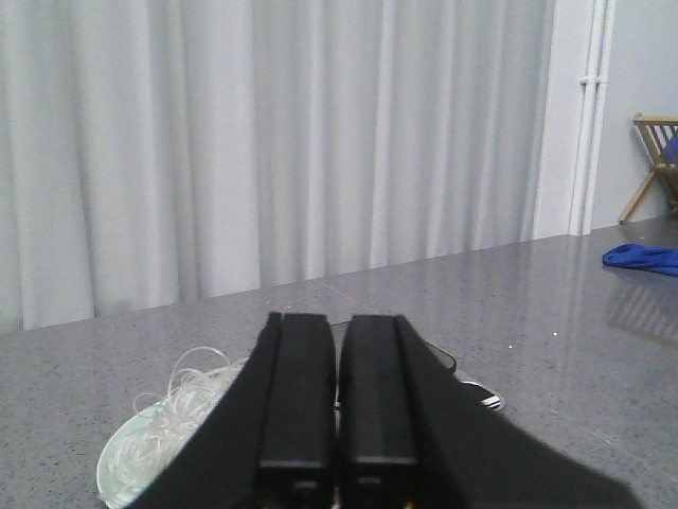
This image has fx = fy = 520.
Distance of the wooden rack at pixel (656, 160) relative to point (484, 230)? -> 0.598 meters
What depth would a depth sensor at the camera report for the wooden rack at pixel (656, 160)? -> Around 1.348 meters.
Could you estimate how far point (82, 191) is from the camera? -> Estimated at 0.685 meters.
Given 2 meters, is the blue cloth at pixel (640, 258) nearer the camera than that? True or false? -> True
